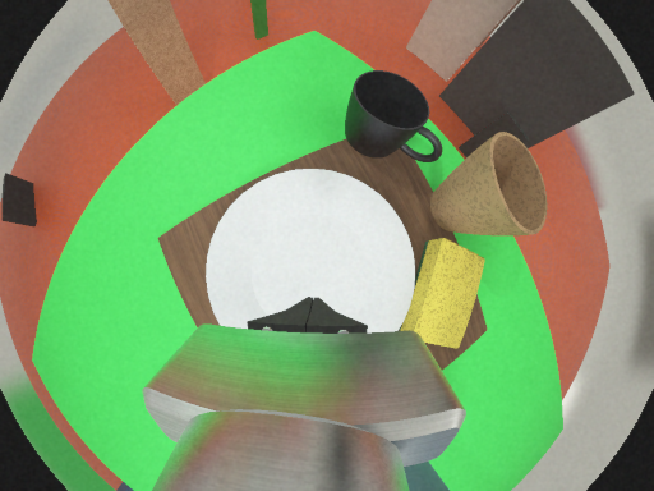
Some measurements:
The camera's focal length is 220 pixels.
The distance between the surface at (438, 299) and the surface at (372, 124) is 186 mm.
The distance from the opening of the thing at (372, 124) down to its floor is 67 mm.
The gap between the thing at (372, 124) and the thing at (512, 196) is 21 mm.
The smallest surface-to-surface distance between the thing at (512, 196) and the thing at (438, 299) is 16 mm.
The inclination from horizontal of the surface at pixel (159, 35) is 90 deg.
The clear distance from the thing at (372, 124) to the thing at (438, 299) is 87 mm.
